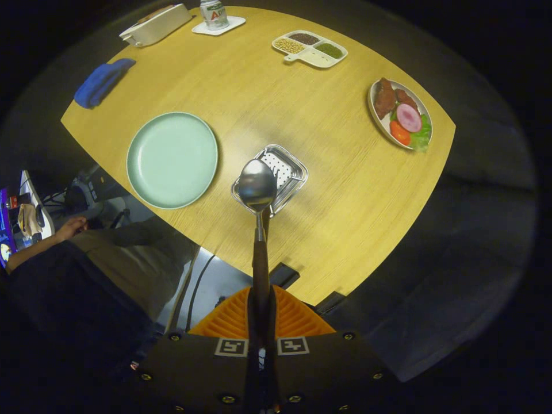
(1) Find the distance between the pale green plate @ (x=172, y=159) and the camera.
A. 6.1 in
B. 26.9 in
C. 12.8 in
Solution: C
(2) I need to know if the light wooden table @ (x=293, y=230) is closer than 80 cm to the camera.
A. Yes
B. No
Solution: A
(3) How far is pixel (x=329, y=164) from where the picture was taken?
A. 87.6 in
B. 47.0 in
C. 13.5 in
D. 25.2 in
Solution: C
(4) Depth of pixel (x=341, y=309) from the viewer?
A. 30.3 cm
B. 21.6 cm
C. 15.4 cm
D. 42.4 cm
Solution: D
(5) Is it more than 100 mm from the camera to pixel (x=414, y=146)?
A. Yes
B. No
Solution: A
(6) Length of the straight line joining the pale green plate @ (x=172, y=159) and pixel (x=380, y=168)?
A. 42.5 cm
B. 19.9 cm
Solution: A
